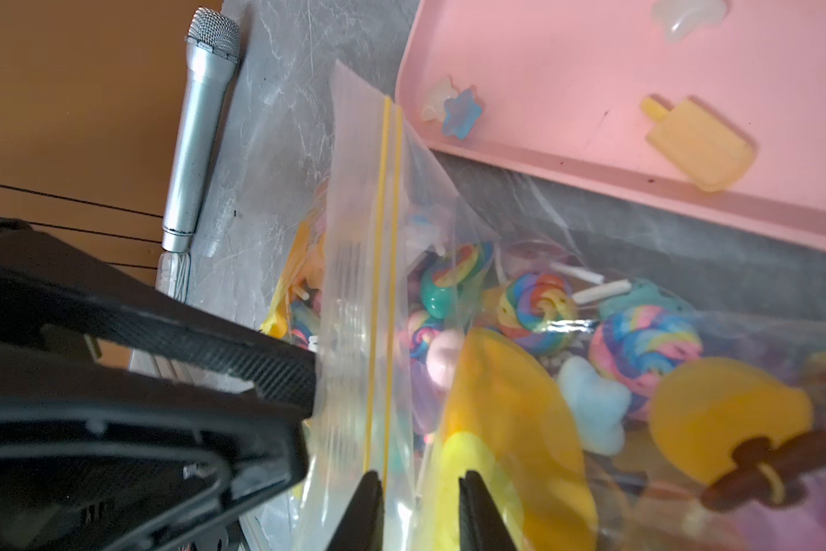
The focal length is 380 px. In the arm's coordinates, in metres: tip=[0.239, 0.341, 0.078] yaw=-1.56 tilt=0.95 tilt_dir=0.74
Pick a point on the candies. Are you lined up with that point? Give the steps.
Candies: pixel (536, 304)
Where the gripper would land if it went straight down: (482, 469)
Offset right in the image: about 0.013 m
Offset up in the image: about 0.046 m
Image right, in the arm's axes = (cos(yaw), sin(yaw)) = (cos(-1.56), sin(-1.56)) = (0.011, -1.000)
Image up, in the arm's axes = (-sin(yaw), cos(yaw)) = (1.000, 0.011)
Move = offset right * image right + offset up * image up = 0.013 * (0.011, -1.000) + 0.046 * (1.000, 0.011) = (0.046, -0.012) m
Goal = tip + move = (0.239, 0.341) + (0.046, -0.012) = (0.285, 0.329) m
Length of the move = sqrt(0.046^2 + (-0.012)^2) = 0.048 m
Lined up (within 0.02 m)? 0.048 >= 0.02, so no
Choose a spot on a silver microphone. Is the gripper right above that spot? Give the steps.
Silver microphone: pixel (201, 116)
Where the gripper would land if it went straight down: (482, 469)
Offset right in the image: about -0.335 m
Offset up in the image: about 0.249 m
Image right, in the arm's axes = (cos(yaw), sin(yaw)) = (cos(-1.56), sin(-1.56)) = (0.011, -1.000)
Image up, in the arm's axes = (-sin(yaw), cos(yaw)) = (1.000, 0.011)
Move = offset right * image right + offset up * image up = -0.335 * (0.011, -1.000) + 0.249 * (1.000, 0.011) = (0.245, 0.338) m
Goal = tip + move = (0.239, 0.341) + (0.245, 0.338) = (0.484, 0.679) m
Length of the move = sqrt(0.245^2 + 0.338^2) = 0.417 m
Lined up (within 0.02 m)? 0.417 >= 0.02, so no
